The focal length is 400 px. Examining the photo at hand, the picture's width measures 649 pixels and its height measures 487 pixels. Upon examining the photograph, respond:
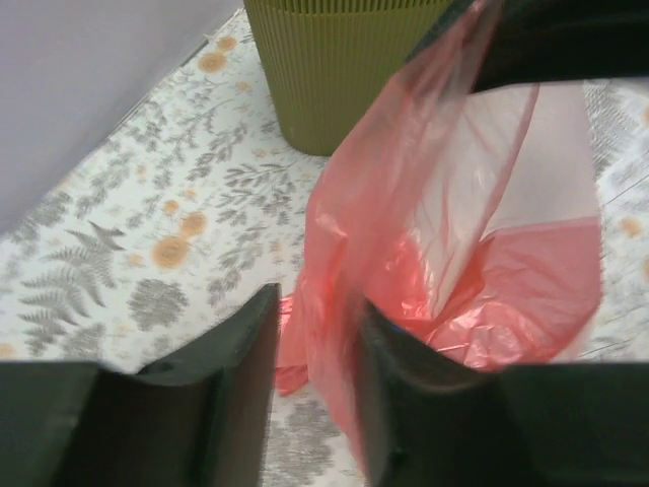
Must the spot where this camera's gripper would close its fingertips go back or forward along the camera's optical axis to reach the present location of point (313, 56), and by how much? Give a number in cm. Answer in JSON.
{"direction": "forward", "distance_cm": 19.6}

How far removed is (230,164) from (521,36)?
0.43m

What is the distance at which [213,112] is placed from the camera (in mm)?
524

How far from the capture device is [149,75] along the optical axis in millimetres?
548

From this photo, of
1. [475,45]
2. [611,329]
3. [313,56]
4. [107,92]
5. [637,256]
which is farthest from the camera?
[107,92]

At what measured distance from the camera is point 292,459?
1.177 ft

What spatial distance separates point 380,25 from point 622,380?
338mm

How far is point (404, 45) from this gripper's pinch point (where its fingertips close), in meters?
0.28

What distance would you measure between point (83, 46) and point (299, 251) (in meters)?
0.34

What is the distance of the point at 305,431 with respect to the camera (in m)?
0.37

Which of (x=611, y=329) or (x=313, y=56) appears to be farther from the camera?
(x=611, y=329)

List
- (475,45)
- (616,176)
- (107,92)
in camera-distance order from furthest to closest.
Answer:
(107,92) > (616,176) > (475,45)

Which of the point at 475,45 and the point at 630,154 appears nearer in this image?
the point at 475,45

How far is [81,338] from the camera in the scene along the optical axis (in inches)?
16.12

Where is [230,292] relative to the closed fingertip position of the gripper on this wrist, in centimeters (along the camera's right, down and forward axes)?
(-9.0, 3.0, 27.5)

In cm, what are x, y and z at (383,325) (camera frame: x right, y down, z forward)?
(1.7, 2.0, 10.3)

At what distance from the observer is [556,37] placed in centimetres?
9.6

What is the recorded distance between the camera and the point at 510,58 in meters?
0.10

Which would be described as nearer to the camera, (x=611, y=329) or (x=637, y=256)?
(x=611, y=329)

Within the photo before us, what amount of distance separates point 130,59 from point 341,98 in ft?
1.02

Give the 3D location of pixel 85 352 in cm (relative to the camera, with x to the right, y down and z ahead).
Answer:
(-23.6, 10.8, 40.3)

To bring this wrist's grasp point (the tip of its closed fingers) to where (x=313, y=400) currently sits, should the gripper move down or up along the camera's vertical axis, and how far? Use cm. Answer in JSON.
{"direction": "down", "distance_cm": 12.8}

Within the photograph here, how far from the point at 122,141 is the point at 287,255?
273 millimetres

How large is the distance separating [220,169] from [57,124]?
0.657ft

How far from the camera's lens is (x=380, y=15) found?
0.998ft

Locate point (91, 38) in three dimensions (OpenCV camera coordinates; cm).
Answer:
(-26.2, -24.4, 45.9)

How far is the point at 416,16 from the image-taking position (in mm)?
311
